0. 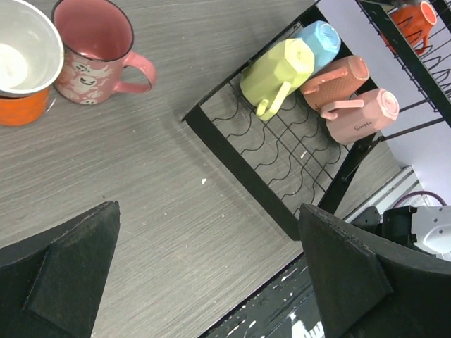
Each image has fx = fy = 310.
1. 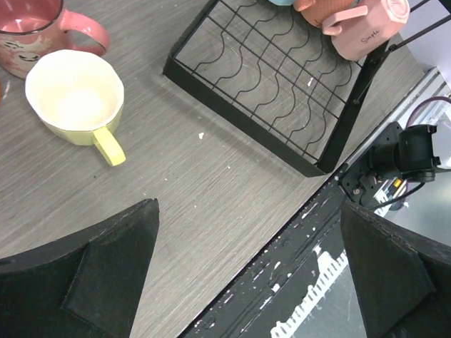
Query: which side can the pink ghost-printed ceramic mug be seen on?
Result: left
